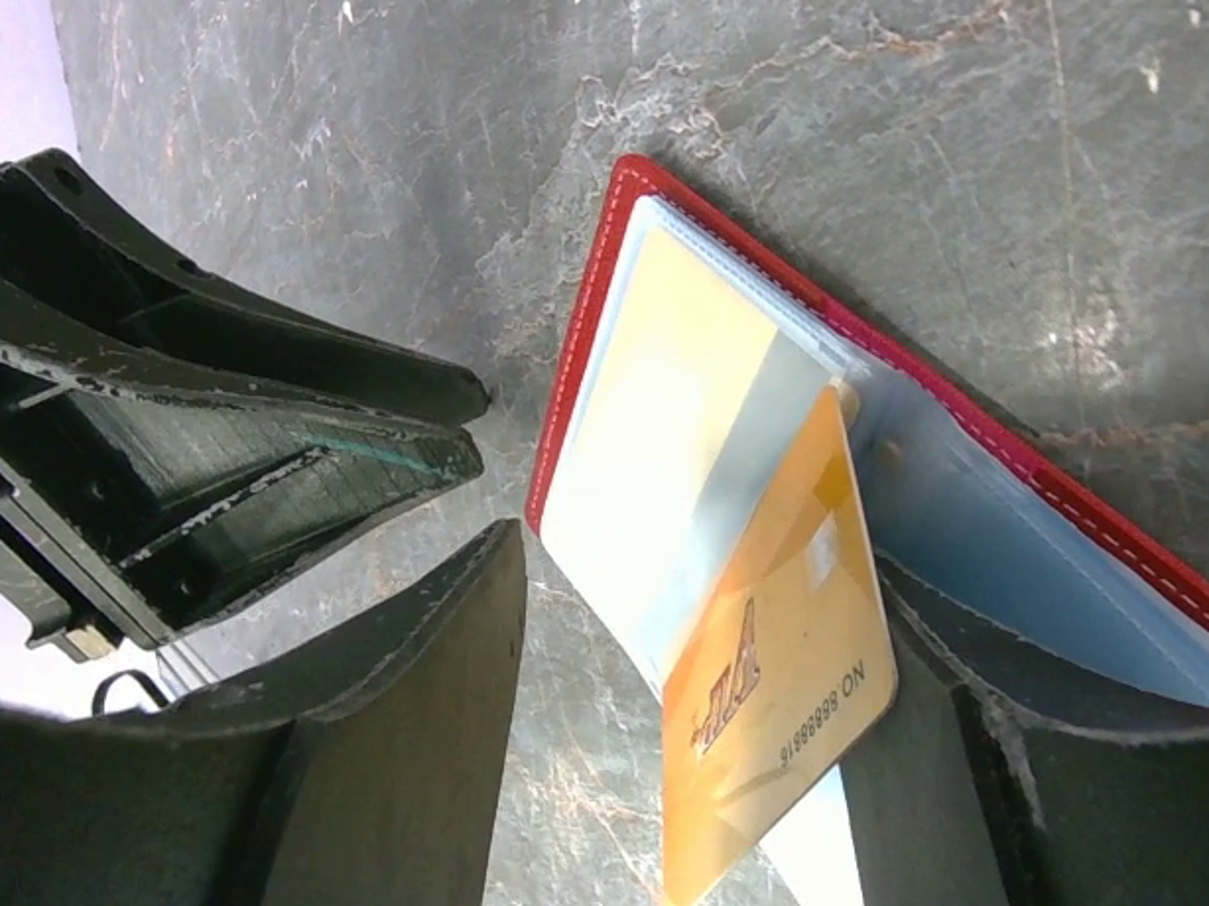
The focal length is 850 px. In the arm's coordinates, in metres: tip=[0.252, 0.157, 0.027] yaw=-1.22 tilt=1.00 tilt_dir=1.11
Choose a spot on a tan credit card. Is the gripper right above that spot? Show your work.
Tan credit card: at (784, 674)
Spot straight below the gripper: (728, 517)
Gap right in the picture ~ 0.035 m
Gap up in the picture ~ -0.009 m
Picture right, in the arm's axes = (cos(yaw), sin(yaw)) = (cos(-1.22), sin(-1.22)) = (0.344, -0.939)
Picture up, in the arm's axes = (-sin(yaw), cos(yaw)) = (0.939, 0.344)
Move = gap right * picture right + gap up * picture up = 0.035 * (0.344, -0.939) + (-0.009) * (0.939, 0.344) = (0.004, -0.036) m
Target = tip + move = (0.252, 0.157) + (0.004, -0.036) = (0.256, 0.121) m
Distance to move = sqrt(0.004**2 + (-0.036)**2) = 0.036 m
Lined up (within 0.02 m)? 0.036 >= 0.02, so no
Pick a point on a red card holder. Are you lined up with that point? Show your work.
Red card holder: at (638, 180)
Spot straight below the gripper: (728, 517)
Gap right in the picture ~ -0.035 m
Gap up in the picture ~ 0.063 m
Picture right, in the arm's axes = (cos(yaw), sin(yaw)) = (cos(-1.22), sin(-1.22)) = (0.344, -0.939)
Picture up, in the arm's axes = (-sin(yaw), cos(yaw)) = (0.939, 0.344)
Move = gap right * picture right + gap up * picture up = -0.035 * (0.344, -0.939) + 0.063 * (0.939, 0.344) = (0.047, 0.055) m
Target = tip + move = (0.252, 0.157) + (0.047, 0.055) = (0.299, 0.212) m
Distance to move = sqrt(0.047**2 + 0.055**2) = 0.072 m
Lined up (within 0.02 m)? 0.072 >= 0.02, so no
